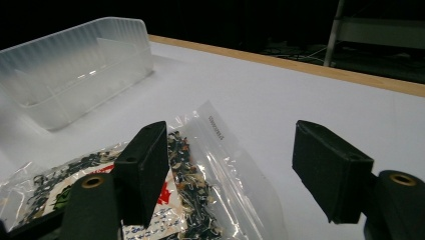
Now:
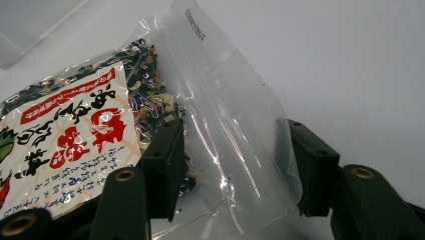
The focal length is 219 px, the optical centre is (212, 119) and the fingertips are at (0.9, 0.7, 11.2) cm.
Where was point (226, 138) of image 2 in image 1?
[241, 209]
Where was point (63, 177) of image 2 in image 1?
[126, 226]
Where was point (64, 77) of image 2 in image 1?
[118, 150]
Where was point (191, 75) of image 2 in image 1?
[215, 163]
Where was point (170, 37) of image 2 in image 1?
[198, 133]
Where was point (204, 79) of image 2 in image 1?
[224, 167]
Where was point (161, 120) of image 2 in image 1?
[196, 192]
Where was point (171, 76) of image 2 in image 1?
[200, 161]
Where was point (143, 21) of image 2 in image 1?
[178, 118]
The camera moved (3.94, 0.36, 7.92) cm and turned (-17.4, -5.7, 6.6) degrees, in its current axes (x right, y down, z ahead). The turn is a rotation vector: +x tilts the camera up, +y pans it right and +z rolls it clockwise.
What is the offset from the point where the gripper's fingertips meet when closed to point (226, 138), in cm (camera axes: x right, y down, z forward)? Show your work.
Match in image 1: (241, 209)
Lens distortion: small
With the camera's turn undone = (241, 209) rotated by (17.4, 5.7, -6.6) degrees = (267, 134)
Shift in x = 267 − 226 = 41 px
Pixels from centre = 267 − 212 = 55 px
Depth = (focal length × move right − pixels from centre × move ahead) ÷ shift = (219 × 3.94 − 55 × 7.92) ÷ 41 = (862.86 − 435.6) ÷ 41 = 427.26 ÷ 41 = 10.4 cm
Right of the camera = (x − centre x) × depth ÷ focal length = (226 − 212) × 10.4 ÷ 219 = 0.7 cm
Down from the camera = (y − centre y) × depth ÷ focal length = (138 − 119) × 10.4 ÷ 219 = 0.9 cm
From the fingertips = (right, down, depth) − fingertips = (0.7, 0.9, 10.4) − (0.9, 0.7, 11.2) = (-0.2, 0.2, -0.8) cm
Would the fingertips close on that exact spot? yes
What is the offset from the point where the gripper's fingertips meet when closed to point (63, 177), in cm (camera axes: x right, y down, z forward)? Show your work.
Match in image 1: (126, 226)
Lens distortion: small
With the camera's turn undone = (126, 226) rotated by (17.4, 5.7, -6.6) degrees = (165, 157)
Shift in x = 165 − 63 = 102 px
Pixels from centre = 165 − 212 = -47 px
Depth = (focal length × move right − pixels from centre × move ahead) ÷ shift = (219 × 3.94 − (-47) × 7.92) ÷ 102 = (862.86 − (-372.24)) ÷ 102 = 1235.1 ÷ 102 = 12.1 cm
Right of the camera = (x − centre x) × depth ÷ focal length = (63 − 212) × 12.1 ÷ 219 = -8.2 cm
Down from the camera = (y − centre y) × depth ÷ focal length = (177 − 119) × 12.1 ÷ 219 = 3.2 cm
From the fingertips = (right, down, depth) − fingertips = (-8.2, 3.2, 12.1) − (0.9, 0.7, 11.2) = (-9.1, 2.5, 0.9) cm
Would the fingertips close on that exact spot? no
